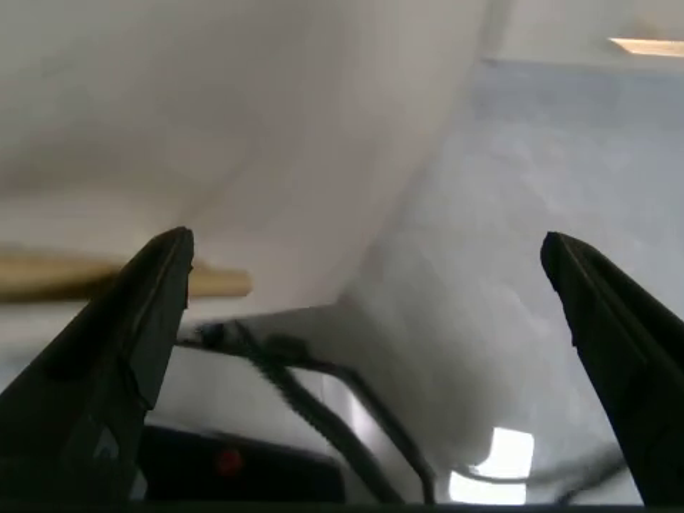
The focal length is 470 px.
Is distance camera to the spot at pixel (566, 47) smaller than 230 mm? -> No.
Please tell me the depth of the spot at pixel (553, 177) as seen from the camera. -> ~711 mm.
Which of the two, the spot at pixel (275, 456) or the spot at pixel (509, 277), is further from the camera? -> The spot at pixel (509, 277).
